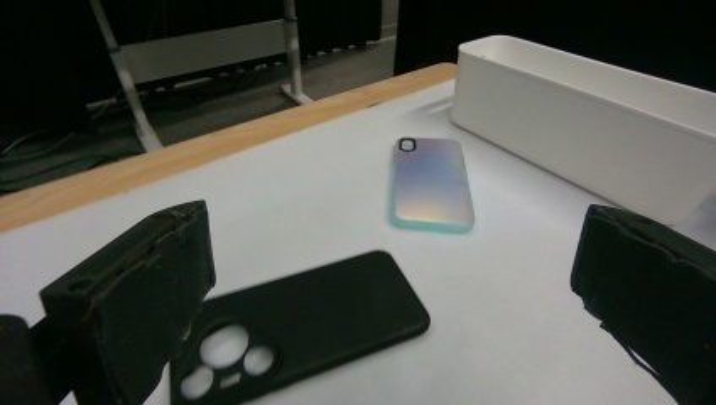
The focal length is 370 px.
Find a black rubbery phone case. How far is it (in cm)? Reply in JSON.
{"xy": [330, 314], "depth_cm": 24.5}
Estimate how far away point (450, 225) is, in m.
0.324
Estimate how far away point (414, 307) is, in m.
0.251
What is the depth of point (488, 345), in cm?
24.3
